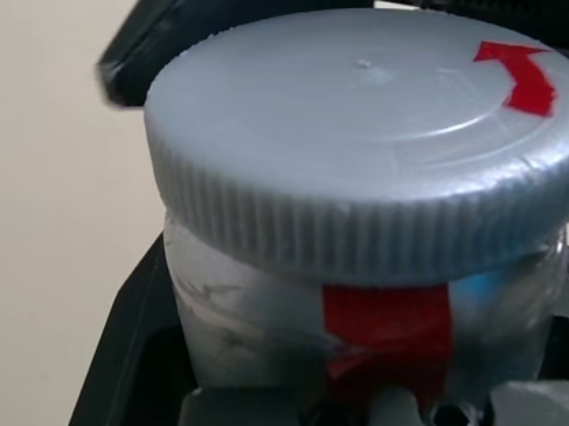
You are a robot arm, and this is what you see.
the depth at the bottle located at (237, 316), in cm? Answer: 7.2 centimetres
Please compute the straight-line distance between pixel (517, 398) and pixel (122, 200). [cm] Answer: 28.9 centimetres
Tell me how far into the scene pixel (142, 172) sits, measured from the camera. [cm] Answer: 34.6 centimetres
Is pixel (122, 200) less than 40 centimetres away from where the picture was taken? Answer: yes
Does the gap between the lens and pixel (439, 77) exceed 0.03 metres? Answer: yes
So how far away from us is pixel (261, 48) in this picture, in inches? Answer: 3.3 inches
